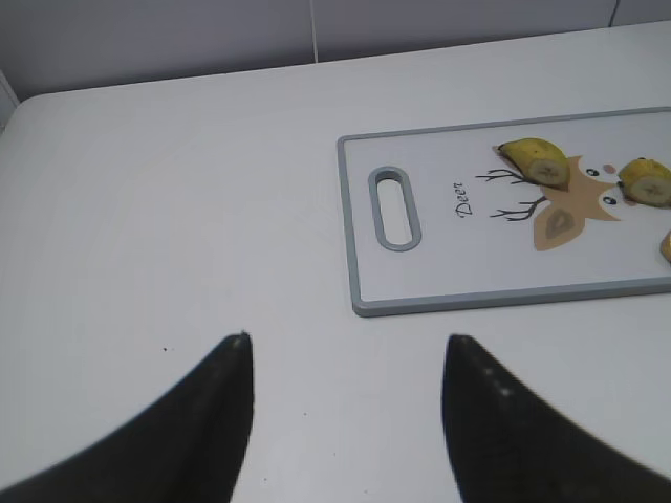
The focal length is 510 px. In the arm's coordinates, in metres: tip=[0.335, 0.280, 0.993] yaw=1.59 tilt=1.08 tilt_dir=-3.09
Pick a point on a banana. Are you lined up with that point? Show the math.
Banana: at (539, 159)
Spot straight below the gripper: below the image
Error right in the image ≈ 0.168 m
Error up in the image ≈ 0.315 m
Image right, in the arm's axes = (cos(yaw), sin(yaw)) = (cos(1.59), sin(1.59)) = (-0.019, 1.000)
Image up, in the arm's axes = (-sin(yaw), cos(yaw)) = (-1.000, -0.019)
Move = error right × image right + error up × image up = 0.168 × (-0.019, 1.000) + 0.315 × (-1.000, -0.019) = (-0.318, 0.162) m
Goal = tip + move = (0.335, 0.280) + (-0.318, 0.162) = (0.017, 0.442) m
Length of the move = √((-0.318)² + 0.162²) = 0.357 m
Lined up (within 0.02 m)? 0.357 ≥ 0.02, so no
